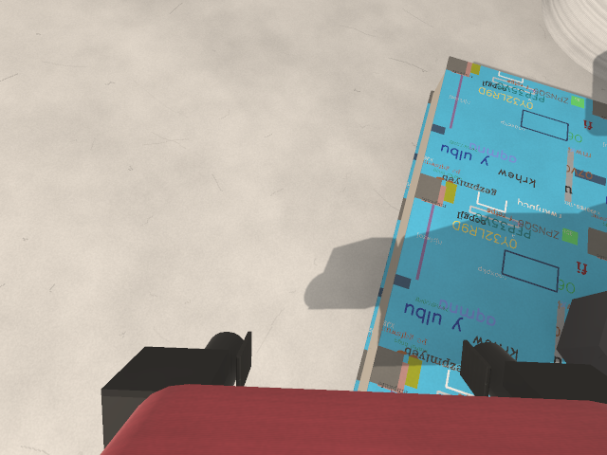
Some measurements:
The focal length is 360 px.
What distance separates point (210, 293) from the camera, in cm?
Somewhere near 16.2 cm.

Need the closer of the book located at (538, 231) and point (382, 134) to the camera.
I'd say the book located at (538, 231).

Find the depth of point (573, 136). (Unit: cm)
The camera is 17.2 cm from point (573, 136).

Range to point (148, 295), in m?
I'd estimate 0.161 m.

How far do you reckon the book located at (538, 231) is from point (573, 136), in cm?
Roughly 5.8 cm.

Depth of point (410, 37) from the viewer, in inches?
About 8.9 in from the camera.

